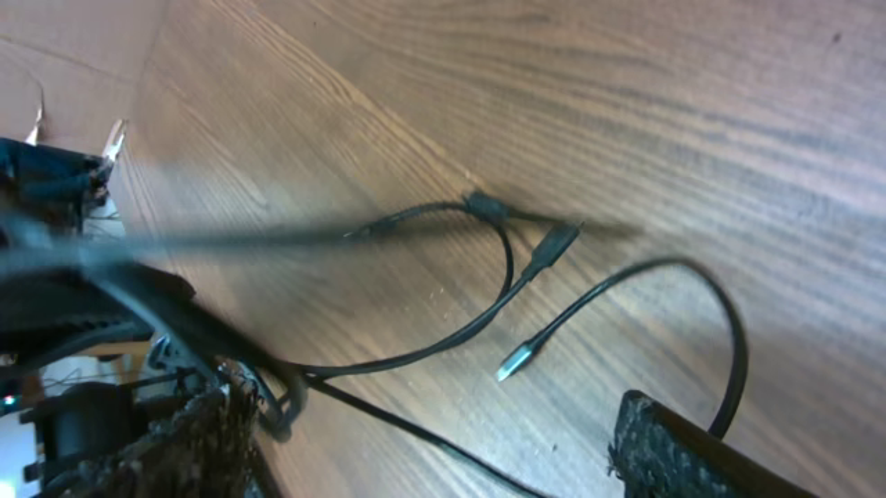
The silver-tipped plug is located 21.8 cm from the end effector's fingertips.
